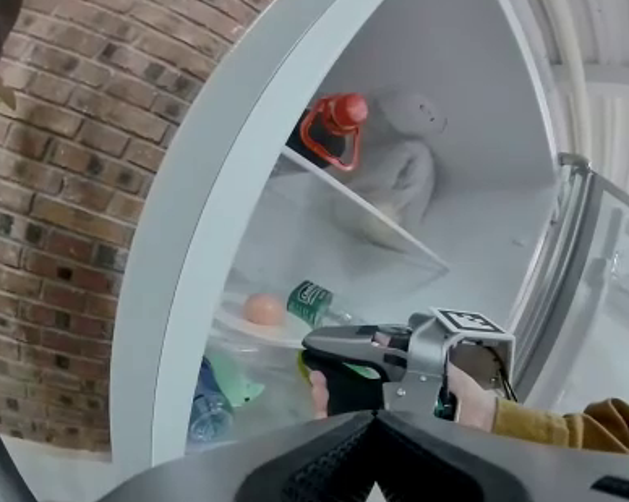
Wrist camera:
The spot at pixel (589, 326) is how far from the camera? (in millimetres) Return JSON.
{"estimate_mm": 211}
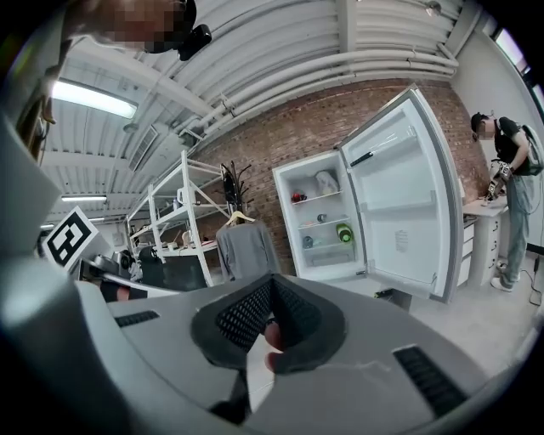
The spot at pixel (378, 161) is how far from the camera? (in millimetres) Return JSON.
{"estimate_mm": 437}
